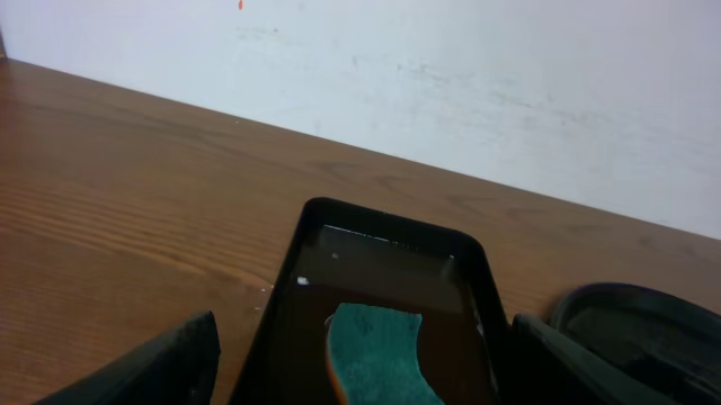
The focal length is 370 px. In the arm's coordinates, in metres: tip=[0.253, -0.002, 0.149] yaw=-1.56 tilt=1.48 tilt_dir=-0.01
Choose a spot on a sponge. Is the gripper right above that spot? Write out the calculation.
Sponge: at (377, 344)
Spot straight below the gripper: below the picture
Gap right in the picture ≈ 0.047 m
Gap up in the picture ≈ 0.102 m
Picture right, in the arm's axes = (cos(yaw), sin(yaw)) = (cos(-1.56), sin(-1.56)) = (0.011, -1.000)
Picture up, in the arm's axes = (-sin(yaw), cos(yaw)) = (1.000, 0.011)
Move = gap right × picture right + gap up × picture up = 0.047 × (0.011, -1.000) + 0.102 × (1.000, 0.011) = (0.103, -0.046) m
Target = tip + move = (0.253, -0.002) + (0.103, -0.046) = (0.356, -0.048) m
Length of the move = √(0.103² + (-0.046)²) = 0.113 m
Lined up (within 0.02 m)? 0.113 ≥ 0.02, so no
